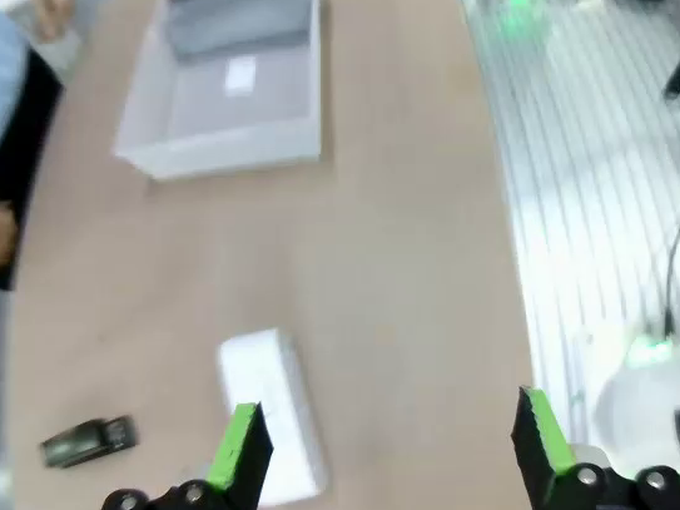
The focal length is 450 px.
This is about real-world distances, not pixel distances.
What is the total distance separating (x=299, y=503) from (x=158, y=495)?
0.132 meters

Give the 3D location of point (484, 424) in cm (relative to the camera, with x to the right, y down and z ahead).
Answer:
(13.0, 15.2, 37.7)

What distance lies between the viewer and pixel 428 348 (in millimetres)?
408

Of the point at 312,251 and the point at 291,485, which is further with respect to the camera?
the point at 312,251

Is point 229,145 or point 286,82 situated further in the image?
point 286,82

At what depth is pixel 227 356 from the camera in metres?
0.404

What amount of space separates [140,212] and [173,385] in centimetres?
19.6

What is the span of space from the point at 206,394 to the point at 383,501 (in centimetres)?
18.7

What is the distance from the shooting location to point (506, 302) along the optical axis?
42.5 centimetres

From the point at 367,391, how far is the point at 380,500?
9.9 centimetres

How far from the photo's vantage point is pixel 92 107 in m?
0.557

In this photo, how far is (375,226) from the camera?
46.4 cm

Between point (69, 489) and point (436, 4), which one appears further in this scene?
point (436, 4)

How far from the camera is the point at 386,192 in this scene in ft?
1.583

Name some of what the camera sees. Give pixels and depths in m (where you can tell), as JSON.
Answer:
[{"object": "grey pouch", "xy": [232, 14], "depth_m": 0.549}, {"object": "white perforated basket", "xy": [224, 147], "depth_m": 0.454}, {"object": "white rounded box", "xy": [274, 415]}, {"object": "small black stapler", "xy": [87, 440], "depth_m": 0.353}]

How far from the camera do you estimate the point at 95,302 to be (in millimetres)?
430

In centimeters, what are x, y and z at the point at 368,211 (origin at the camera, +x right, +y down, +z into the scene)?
(3.0, -4.6, 47.2)

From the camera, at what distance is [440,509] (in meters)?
0.347
